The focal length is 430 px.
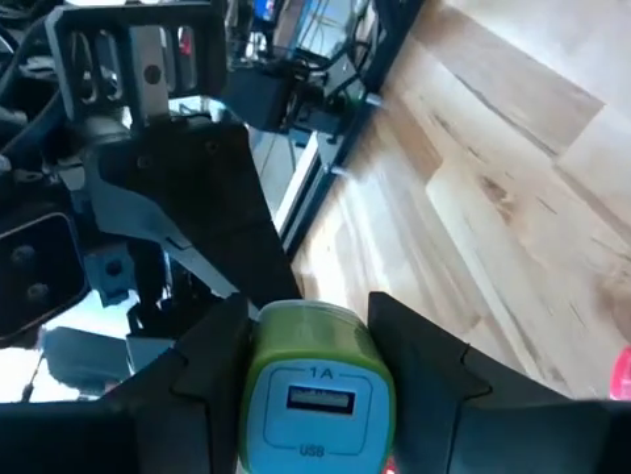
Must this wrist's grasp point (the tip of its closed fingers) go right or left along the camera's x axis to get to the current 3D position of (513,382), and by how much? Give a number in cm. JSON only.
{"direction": "right", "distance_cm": 2.9}

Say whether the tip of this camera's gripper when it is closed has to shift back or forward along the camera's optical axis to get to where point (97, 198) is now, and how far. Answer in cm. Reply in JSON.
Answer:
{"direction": "forward", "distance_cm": 2.7}

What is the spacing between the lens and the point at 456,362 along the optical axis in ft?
0.228

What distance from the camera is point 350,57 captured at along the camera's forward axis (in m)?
0.545

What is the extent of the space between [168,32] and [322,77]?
1.511 feet

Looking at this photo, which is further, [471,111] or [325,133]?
[325,133]

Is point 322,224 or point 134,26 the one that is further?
point 322,224

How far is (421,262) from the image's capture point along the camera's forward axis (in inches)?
15.15

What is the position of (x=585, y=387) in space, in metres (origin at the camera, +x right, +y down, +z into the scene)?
(0.136, 0.076, 0.226)

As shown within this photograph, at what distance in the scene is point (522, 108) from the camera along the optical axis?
310mm

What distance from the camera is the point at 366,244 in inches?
19.26

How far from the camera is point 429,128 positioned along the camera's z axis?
41.7cm

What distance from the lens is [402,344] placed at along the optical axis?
0.079 metres

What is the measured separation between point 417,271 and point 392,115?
198 mm

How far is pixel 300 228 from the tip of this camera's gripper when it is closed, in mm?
575

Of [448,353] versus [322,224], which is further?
[322,224]

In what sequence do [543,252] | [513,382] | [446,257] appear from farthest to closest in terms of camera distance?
[446,257]
[543,252]
[513,382]

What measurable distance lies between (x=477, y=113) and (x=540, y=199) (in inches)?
4.26

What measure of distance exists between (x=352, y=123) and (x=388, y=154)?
0.318 ft

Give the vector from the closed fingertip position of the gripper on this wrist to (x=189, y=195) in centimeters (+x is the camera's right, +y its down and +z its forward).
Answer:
(-4.4, -3.4, 3.5)

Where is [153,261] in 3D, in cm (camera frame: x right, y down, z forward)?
(-7.1, 1.1, 18.0)

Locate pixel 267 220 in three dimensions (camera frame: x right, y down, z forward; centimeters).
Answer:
(-1.6, -0.5, 14.1)

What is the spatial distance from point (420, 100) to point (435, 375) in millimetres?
417

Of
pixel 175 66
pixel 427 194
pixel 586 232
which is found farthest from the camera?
pixel 427 194

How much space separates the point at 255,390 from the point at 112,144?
0.320 feet

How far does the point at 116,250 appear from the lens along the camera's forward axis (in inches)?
6.81

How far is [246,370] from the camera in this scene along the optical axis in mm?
71
